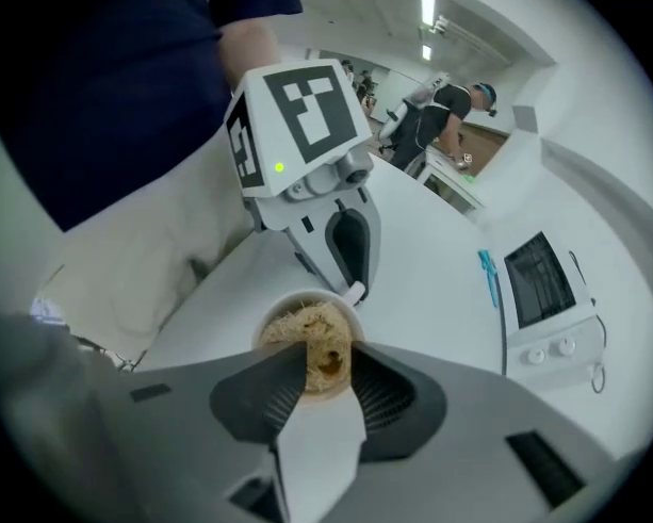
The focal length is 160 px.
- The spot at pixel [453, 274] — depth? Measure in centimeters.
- The spot at pixel [453, 274] sits about 33cm away.
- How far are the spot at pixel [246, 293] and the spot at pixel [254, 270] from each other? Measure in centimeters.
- Estimated: 4cm.
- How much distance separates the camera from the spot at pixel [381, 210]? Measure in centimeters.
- About 37cm from the camera.
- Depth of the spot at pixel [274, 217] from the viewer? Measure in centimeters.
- Maybe 11cm.
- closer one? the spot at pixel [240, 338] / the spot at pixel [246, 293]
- The closer one is the spot at pixel [240, 338].
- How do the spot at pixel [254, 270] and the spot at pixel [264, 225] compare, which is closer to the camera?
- The spot at pixel [264, 225] is nearer the lens.
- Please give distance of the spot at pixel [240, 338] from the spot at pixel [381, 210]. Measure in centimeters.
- I'd say 38cm.
